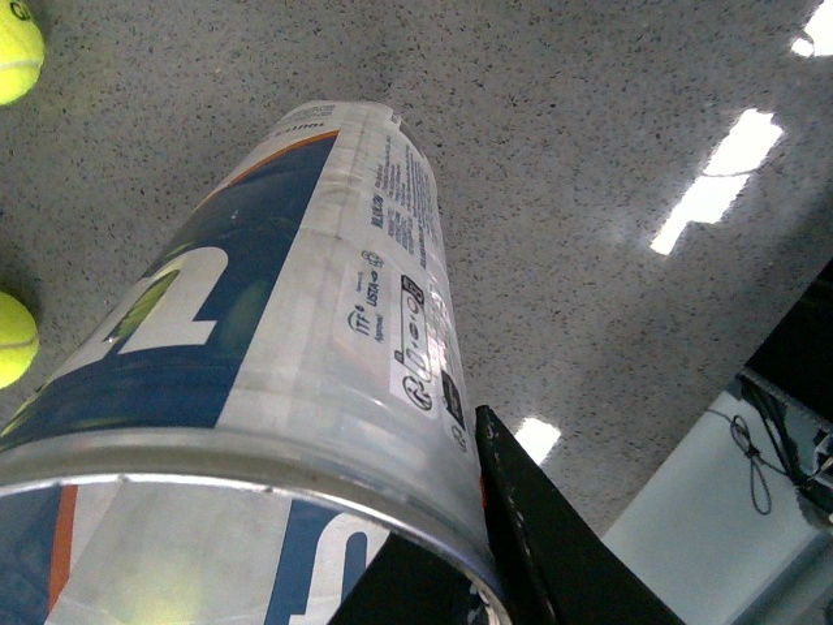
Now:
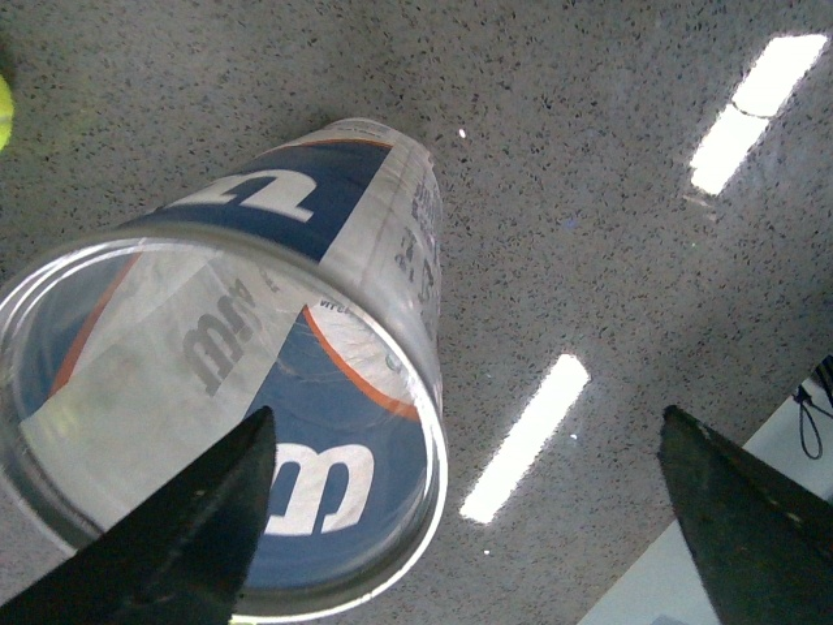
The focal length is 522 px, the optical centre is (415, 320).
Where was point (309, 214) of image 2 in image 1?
moved
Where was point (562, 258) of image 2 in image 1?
[522, 241]
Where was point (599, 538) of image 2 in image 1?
hidden
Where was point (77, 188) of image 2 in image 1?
[87, 140]
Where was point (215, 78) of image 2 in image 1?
[228, 54]
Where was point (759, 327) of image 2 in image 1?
[694, 321]
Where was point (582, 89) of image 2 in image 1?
[543, 92]
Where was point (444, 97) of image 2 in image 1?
[426, 88]
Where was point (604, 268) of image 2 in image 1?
[558, 254]
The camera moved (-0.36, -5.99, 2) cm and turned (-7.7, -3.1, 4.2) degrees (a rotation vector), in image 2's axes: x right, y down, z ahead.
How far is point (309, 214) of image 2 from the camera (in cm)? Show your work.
Same point in image 1: it moved, so can't triangulate
Estimated depth ≈ 9.5 cm
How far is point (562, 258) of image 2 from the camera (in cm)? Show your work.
Same point in image 1: (522, 241)
Lens distortion: small
Without the rotation = (522, 241) rotated by (7.7, 3.1, -4.2) degrees = (547, 157)
Shift in y = 157 - 258 = -101 px
Pixels from centre = 157 - 320 = -163 px
Depth = (focal length * move down - pixels from centre * move ahead) / shift = (522 * (-5.99) - (-163) * 2) / (-101) = (-3126.78 - (-326)) / (-101) = -2800.78 / (-101) = 27.7 cm
